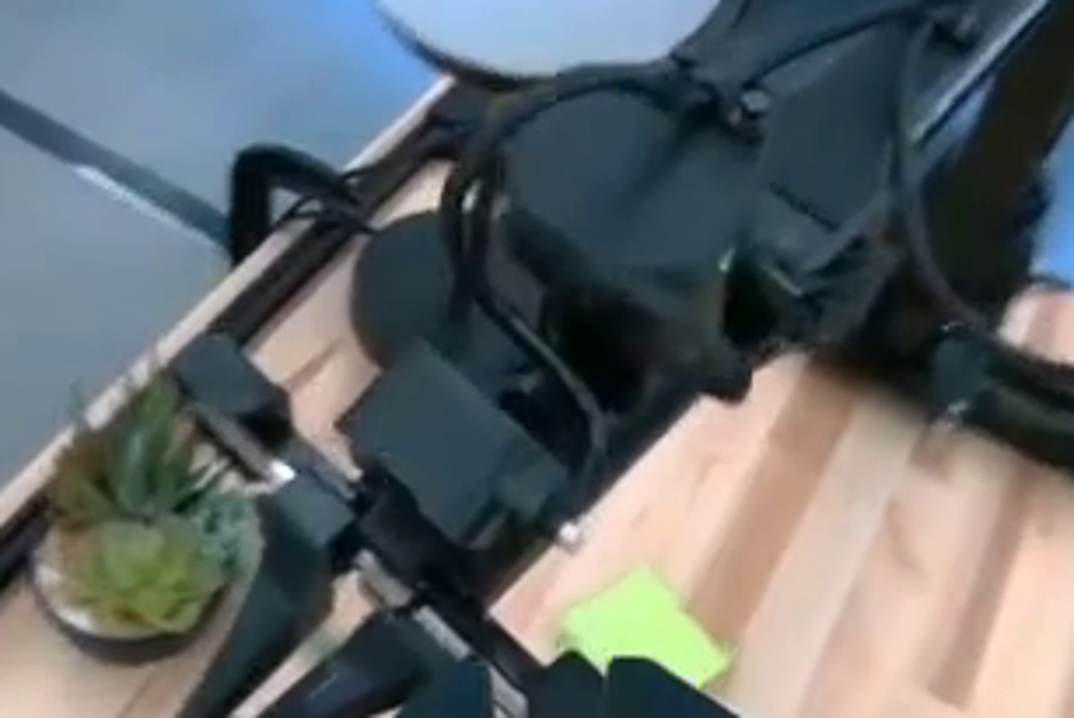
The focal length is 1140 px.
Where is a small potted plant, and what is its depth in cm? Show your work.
Position in the image: (145, 555)
Edge pixels: (66, 441), (205, 626)
Size in pixels = sqrt((205 - 66)^2 + (626 - 441)^2) = 231 px
Real size ≈ 11.4 cm
Depth = focal length * real size / size in pixels = 1140 * 11.4 / 231 = 56.3 cm
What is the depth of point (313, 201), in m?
0.791
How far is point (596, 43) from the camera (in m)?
0.514
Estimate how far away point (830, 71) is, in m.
0.369
